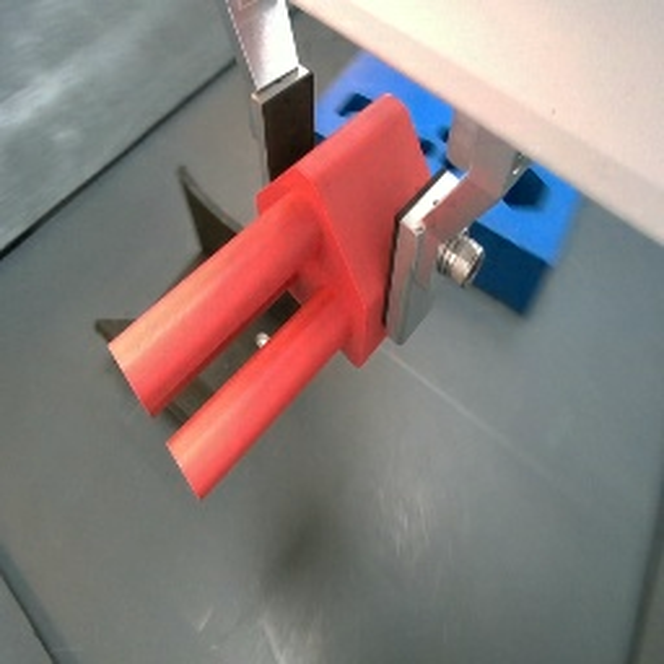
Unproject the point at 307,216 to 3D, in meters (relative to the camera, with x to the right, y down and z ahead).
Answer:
(-0.005, -0.026, 0.122)

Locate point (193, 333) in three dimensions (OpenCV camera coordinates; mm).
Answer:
(-35, 0, 109)

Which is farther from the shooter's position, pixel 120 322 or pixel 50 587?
pixel 120 322

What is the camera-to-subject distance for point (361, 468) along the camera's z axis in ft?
0.920

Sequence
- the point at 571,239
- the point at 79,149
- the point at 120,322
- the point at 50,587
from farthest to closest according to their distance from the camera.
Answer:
the point at 79,149 → the point at 571,239 → the point at 120,322 → the point at 50,587

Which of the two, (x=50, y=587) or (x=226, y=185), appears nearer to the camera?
(x=50, y=587)

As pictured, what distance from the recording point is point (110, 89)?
0.422 meters

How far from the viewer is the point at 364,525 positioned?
264 millimetres

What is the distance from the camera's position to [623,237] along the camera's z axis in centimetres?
36.3

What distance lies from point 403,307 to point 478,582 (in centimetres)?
18.8

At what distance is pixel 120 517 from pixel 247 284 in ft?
0.722

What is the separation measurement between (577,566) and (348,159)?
247 mm

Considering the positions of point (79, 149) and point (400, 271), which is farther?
point (79, 149)

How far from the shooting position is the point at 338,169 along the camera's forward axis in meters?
0.118

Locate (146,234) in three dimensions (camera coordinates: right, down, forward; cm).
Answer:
(-16.9, -6.9, 38.3)

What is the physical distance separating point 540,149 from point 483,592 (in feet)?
0.780

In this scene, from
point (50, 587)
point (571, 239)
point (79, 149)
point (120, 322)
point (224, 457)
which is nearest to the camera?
point (224, 457)

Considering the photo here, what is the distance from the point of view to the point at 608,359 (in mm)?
310

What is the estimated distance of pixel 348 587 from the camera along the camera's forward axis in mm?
248

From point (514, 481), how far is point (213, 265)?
243 mm

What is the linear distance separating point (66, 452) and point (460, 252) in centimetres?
30.0

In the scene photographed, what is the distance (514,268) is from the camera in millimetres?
309

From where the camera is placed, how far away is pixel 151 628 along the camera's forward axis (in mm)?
242
